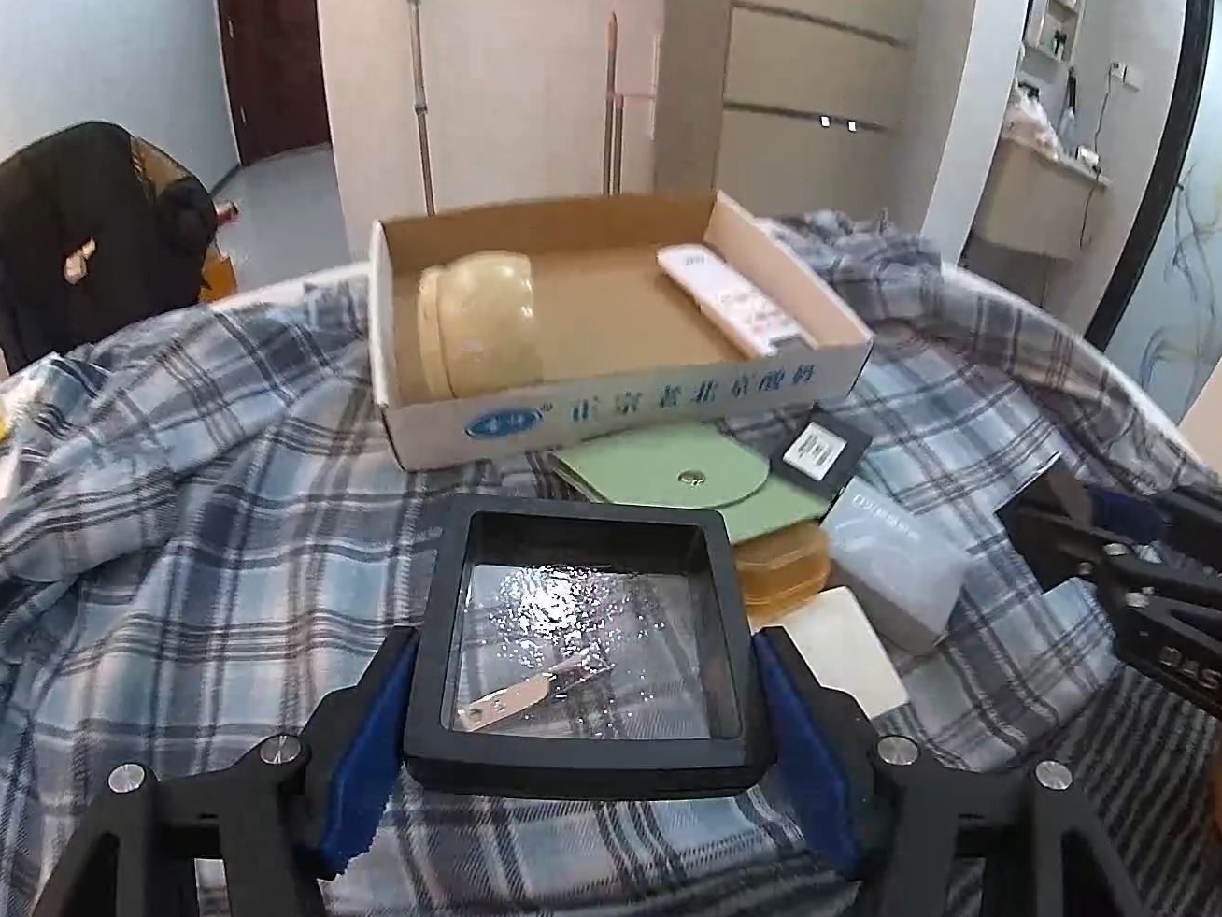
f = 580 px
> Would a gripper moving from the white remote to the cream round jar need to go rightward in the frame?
No
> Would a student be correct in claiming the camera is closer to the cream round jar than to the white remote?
Yes
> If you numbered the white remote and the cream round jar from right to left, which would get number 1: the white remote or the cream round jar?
The white remote
